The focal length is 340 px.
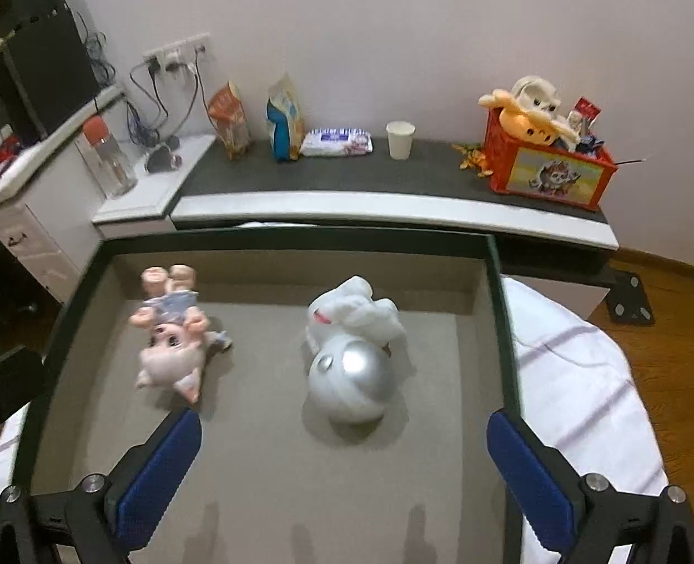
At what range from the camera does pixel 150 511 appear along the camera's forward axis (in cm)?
6.3

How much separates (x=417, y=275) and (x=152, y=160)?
986mm

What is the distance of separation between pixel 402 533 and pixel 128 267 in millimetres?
267

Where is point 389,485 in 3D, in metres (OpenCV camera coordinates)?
(0.023, 0.108, 0.159)

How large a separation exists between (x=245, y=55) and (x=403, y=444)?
40.04 inches

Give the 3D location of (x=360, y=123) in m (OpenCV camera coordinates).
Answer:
(0.040, -0.476, 0.949)

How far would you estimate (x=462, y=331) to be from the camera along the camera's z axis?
0.212 m

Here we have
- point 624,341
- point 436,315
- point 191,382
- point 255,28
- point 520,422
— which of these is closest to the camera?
point 520,422

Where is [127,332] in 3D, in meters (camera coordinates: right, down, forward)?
(-0.174, 0.036, 0.229)

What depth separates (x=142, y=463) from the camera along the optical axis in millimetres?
68

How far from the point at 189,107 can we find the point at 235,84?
17.8 cm

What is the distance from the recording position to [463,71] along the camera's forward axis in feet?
2.523

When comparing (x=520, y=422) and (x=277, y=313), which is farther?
(x=277, y=313)

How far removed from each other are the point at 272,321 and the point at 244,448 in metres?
0.087

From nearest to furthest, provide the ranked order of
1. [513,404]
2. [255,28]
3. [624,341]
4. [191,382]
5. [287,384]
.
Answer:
[513,404] < [191,382] < [287,384] < [255,28] < [624,341]

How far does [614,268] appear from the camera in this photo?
1.116 meters

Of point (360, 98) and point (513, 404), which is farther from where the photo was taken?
point (360, 98)

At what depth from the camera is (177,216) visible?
0.813 meters

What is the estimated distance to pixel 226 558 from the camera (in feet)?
0.436

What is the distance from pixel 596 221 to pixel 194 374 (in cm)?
95.3

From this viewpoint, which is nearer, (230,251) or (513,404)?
(513,404)

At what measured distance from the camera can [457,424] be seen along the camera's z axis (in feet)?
0.580

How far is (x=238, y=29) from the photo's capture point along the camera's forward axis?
72.3 centimetres
